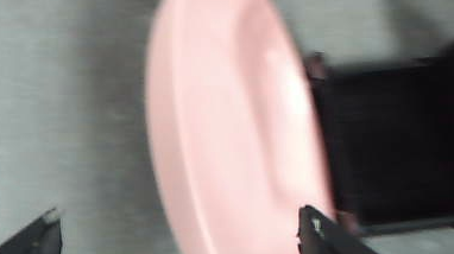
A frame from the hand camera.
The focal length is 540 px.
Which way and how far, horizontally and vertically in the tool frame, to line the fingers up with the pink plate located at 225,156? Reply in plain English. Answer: The gripper should go 0.02 m to the right and 0.07 m down.
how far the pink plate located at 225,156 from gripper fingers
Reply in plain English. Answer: approx 0.18 m
